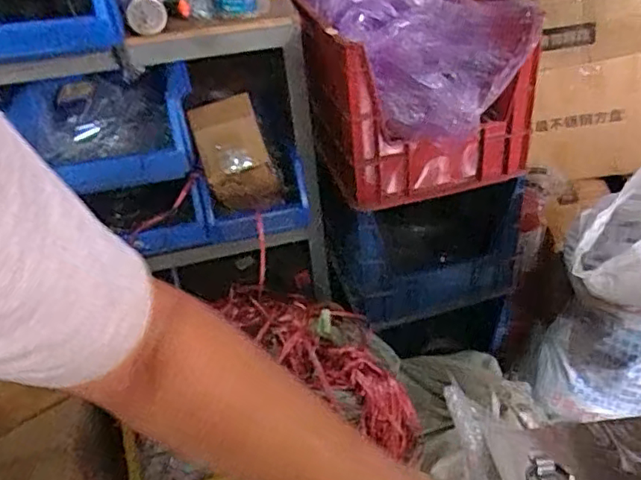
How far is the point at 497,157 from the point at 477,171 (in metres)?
0.048

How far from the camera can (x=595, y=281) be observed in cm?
106.5

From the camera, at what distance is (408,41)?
1109 millimetres

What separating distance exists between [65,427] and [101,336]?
92.7cm

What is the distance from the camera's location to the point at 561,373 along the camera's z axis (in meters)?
1.371

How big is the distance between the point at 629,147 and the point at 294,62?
1038mm

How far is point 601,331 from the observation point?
1.251 m

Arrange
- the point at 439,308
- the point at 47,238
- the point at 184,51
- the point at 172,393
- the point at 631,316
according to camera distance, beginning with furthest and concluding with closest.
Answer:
1. the point at 439,308
2. the point at 631,316
3. the point at 184,51
4. the point at 172,393
5. the point at 47,238

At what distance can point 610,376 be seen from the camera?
4.178ft

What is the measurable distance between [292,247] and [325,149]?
0.283 m

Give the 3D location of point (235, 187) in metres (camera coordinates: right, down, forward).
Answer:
(-0.158, -0.101, 1.160)

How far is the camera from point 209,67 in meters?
1.337

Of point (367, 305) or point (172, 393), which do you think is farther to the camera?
point (367, 305)

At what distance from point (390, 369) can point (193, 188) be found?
54.4 cm

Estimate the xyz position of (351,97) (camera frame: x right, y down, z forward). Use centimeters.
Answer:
(5.8, -25.8, 106.5)

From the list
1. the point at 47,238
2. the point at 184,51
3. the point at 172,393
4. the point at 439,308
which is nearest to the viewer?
the point at 47,238

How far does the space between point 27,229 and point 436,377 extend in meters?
1.175

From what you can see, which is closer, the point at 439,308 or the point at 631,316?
the point at 631,316

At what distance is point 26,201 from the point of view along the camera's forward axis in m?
0.293

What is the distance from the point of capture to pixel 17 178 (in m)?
0.287

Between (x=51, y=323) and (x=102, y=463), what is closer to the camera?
(x=51, y=323)

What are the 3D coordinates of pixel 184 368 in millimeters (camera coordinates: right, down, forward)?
(-83, 80, 391)

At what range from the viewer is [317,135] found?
1252 mm
